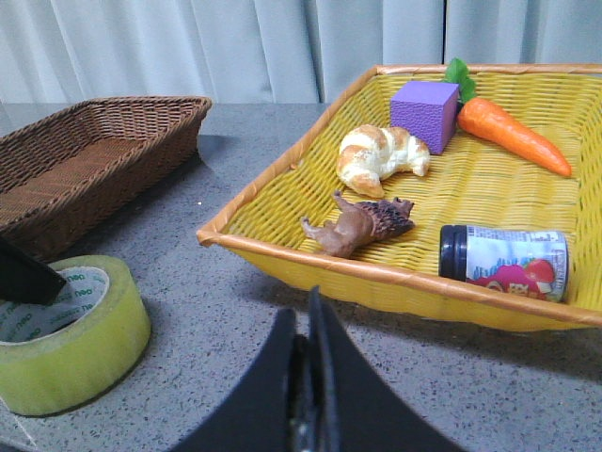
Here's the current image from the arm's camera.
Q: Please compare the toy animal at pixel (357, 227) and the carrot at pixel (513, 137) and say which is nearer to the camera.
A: toy animal
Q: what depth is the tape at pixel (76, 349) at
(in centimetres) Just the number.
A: 29.9
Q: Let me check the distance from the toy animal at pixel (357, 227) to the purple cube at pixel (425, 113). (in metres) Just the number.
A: 0.189
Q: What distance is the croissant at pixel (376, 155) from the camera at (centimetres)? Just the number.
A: 46.8
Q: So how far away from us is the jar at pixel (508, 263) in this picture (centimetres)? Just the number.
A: 30.5
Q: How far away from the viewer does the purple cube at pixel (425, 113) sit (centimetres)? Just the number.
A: 49.6
